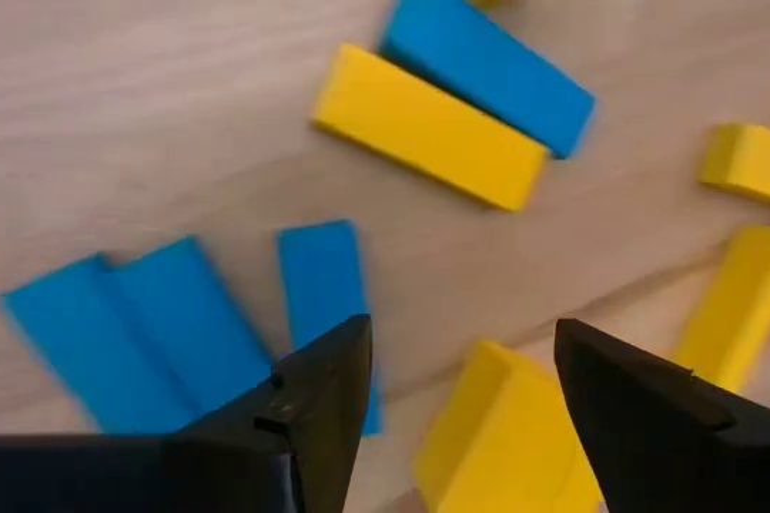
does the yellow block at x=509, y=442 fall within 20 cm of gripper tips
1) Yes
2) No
1
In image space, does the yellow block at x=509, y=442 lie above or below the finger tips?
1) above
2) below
2
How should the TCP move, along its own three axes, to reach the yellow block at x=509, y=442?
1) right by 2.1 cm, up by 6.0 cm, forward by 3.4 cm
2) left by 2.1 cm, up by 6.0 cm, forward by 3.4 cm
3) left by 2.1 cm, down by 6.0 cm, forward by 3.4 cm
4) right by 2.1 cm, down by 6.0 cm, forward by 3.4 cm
4
